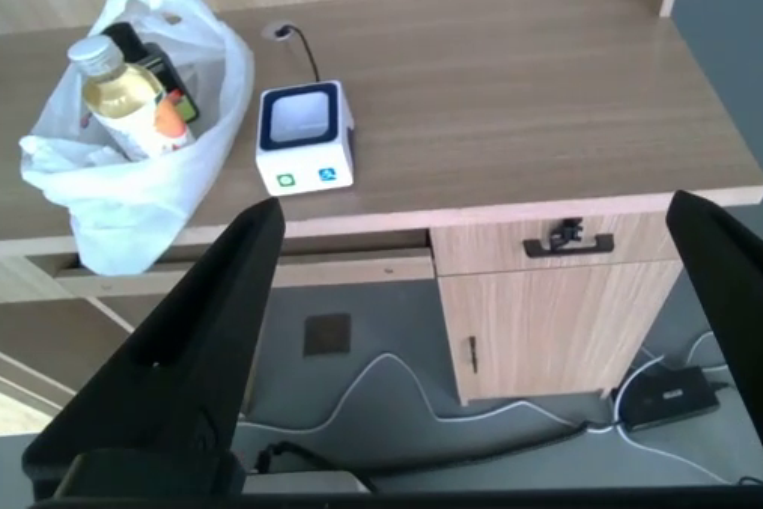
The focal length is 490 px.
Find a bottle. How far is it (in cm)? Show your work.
Pixel: (124, 94)
Endpoints: (96, 117), (155, 77)
Span in pixels = sqrt((155 - 96)^2 + (117 - 77)^2) = 71 px
True span: about 6.7 cm
Distance = focal length * true span / span in pixels = 490 * 6.7 / 71 = 46.2 cm
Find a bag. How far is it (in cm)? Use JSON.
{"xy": [130, 201], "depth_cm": 48.4}
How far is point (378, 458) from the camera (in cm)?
108.2
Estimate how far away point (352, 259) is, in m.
0.611
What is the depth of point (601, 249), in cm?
61.3
